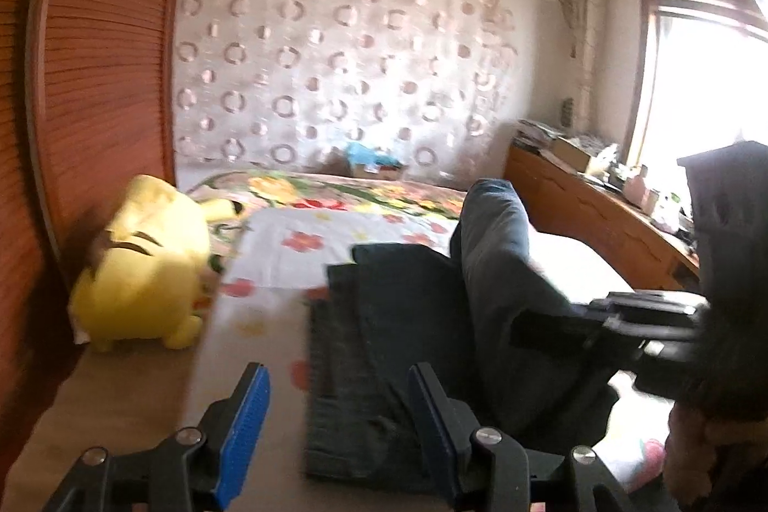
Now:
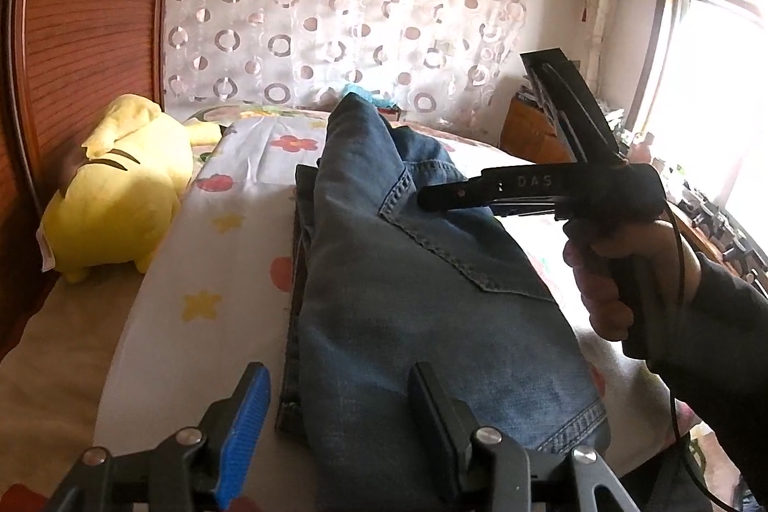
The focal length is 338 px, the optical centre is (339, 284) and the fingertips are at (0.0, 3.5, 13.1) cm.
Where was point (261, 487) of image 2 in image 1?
out of view
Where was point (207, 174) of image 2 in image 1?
[230, 279]
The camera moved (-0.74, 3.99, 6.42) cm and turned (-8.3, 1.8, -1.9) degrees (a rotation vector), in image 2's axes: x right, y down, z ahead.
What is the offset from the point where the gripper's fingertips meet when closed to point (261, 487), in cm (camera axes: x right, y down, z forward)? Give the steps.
In image 1: out of view, so can't triangulate
Estimated depth ≈ 11.7 cm
Right of the camera ≈ -3.2 cm
Down from the camera ≈ 8.2 cm
Offset = (right, down, depth) - fingertips = (-3.2, 8.2, 11.7) - (0.0, 3.5, 13.1) = (-3.2, 4.7, -1.4) cm
Is that point where the fingertips would close? no
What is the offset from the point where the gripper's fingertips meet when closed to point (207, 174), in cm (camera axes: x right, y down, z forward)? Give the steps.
In image 1: (230, 279)
Lens distortion: too large to triangulate
Estimated depth ≈ 28.5 cm
Right of the camera ≈ -12.2 cm
Down from the camera ≈ -10.1 cm
Offset = (right, down, depth) - fingertips = (-12.2, -10.1, 28.5) - (0.0, 3.5, 13.1) = (-12.2, -13.6, 15.4) cm
Is that point where the fingertips would close? no
